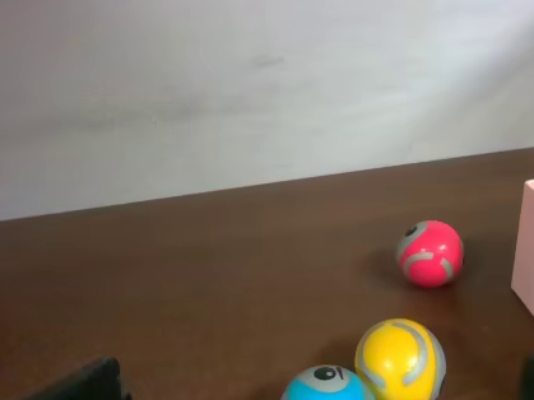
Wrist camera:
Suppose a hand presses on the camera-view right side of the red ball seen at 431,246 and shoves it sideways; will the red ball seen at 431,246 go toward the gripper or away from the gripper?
Toward the gripper.
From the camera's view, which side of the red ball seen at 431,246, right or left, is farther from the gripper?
Right.
